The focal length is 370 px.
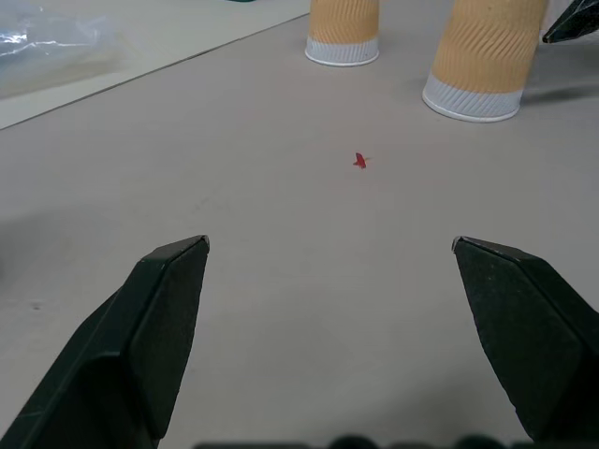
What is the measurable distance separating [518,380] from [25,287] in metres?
0.189

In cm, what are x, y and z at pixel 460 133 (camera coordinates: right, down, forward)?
(10.9, -6.3, 25.0)

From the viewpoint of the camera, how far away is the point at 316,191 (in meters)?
0.207

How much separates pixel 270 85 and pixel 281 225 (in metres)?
0.165

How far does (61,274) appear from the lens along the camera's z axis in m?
0.168

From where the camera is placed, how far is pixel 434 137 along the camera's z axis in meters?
0.247

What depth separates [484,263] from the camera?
88mm

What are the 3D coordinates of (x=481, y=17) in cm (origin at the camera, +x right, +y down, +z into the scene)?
(11.6, -13.3, 23.3)

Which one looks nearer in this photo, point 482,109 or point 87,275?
point 87,275

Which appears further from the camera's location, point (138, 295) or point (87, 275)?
point (87, 275)

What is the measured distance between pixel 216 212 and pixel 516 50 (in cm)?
21.8

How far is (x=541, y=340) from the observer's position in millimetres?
68

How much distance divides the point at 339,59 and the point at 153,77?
0.164 meters

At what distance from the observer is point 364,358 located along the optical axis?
13.4 cm

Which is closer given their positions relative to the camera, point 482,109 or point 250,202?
point 250,202

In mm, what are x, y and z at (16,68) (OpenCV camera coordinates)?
(-232, -129, 301)

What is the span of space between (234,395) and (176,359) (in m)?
0.049

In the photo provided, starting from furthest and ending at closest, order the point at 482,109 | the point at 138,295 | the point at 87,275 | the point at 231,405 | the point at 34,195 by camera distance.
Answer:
the point at 482,109, the point at 34,195, the point at 87,275, the point at 231,405, the point at 138,295

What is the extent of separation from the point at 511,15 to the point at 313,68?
0.157 metres

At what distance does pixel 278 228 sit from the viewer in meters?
0.186

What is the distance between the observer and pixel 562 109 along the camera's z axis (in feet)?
0.890

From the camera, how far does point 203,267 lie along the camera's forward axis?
0.100m

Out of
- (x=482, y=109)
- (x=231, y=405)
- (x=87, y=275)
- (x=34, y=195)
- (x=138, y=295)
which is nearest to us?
(x=138, y=295)
